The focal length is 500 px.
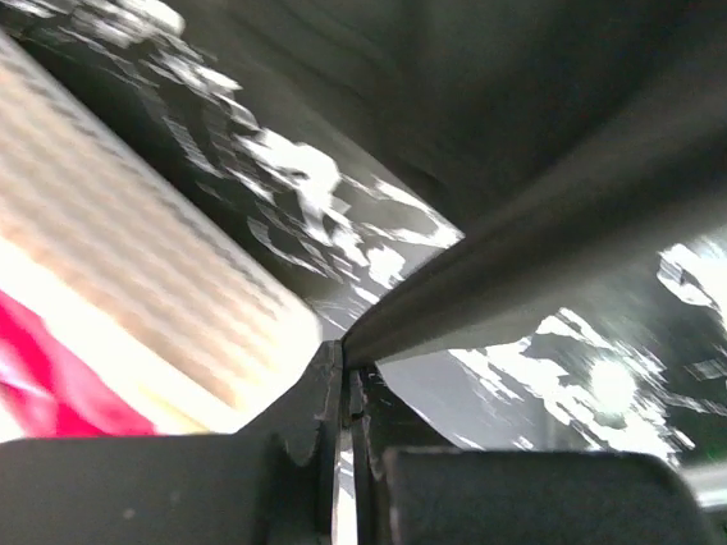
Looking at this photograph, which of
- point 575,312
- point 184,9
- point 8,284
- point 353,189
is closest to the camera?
point 8,284

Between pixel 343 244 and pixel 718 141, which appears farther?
pixel 343 244

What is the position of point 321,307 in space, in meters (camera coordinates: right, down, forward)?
(-0.023, 0.019, 0.274)

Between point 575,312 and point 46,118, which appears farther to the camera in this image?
point 575,312

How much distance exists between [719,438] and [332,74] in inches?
11.10

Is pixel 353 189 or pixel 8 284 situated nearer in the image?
pixel 8 284

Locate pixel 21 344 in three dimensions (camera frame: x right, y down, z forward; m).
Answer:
(-0.110, 0.023, 0.156)

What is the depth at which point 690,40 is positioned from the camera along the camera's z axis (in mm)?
154

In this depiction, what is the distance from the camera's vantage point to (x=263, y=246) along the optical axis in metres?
0.252

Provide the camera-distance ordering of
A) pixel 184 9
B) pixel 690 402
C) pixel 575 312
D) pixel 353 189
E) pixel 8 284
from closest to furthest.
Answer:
pixel 8 284, pixel 184 9, pixel 353 189, pixel 575 312, pixel 690 402

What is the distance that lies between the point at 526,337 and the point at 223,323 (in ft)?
0.495

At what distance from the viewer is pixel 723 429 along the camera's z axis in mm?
270

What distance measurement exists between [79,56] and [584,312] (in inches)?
9.71

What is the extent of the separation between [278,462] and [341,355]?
8.9cm

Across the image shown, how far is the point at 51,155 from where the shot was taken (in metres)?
0.178

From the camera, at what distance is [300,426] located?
0.267ft

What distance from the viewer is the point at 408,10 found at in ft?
0.543

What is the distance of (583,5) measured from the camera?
6.05 inches

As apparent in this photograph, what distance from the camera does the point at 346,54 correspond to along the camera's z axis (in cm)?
17.9

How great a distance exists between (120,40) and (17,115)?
49mm

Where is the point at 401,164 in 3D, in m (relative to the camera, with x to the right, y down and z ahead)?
(0.015, -0.044, 0.204)

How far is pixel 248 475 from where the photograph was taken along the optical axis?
0.040m

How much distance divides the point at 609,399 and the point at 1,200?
11.47 inches
